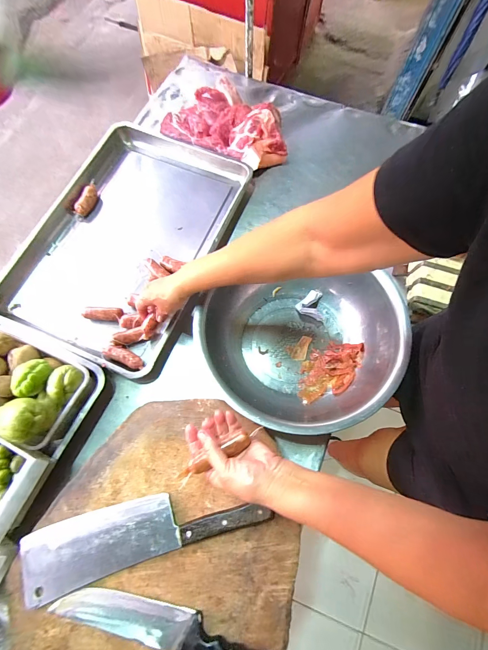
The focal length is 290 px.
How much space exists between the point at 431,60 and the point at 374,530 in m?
1.711

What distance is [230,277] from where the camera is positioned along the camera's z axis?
44.2cm

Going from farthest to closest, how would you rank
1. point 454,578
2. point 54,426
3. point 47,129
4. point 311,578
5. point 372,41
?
point 372,41, point 47,129, point 311,578, point 54,426, point 454,578

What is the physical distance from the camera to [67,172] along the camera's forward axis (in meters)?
1.802

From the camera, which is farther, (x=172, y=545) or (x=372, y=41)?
(x=372, y=41)

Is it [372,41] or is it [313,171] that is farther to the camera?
[372,41]

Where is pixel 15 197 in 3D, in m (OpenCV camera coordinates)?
(-1.269, -0.695, 1.697)

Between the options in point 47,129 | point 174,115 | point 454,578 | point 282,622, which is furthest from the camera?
point 47,129

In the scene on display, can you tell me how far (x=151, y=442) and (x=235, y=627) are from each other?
28.0cm

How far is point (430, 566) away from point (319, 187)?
0.772m

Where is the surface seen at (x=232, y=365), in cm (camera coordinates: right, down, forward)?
(-2.4, 8.7, 59.2)

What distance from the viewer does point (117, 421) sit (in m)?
0.573

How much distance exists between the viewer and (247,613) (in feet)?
1.226

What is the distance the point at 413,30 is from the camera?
6.074ft

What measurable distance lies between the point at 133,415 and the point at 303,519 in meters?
0.319

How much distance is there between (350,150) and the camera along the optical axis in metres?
0.812

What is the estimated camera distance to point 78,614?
37.8 centimetres

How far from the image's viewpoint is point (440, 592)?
239mm

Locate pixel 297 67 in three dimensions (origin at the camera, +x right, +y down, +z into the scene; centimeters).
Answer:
(29.9, -142.3, 172.5)

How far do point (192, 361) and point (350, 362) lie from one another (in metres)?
0.324

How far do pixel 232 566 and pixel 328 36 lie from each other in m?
2.594

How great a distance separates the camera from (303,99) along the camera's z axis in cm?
88.4

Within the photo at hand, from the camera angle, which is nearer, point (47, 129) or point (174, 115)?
point (174, 115)
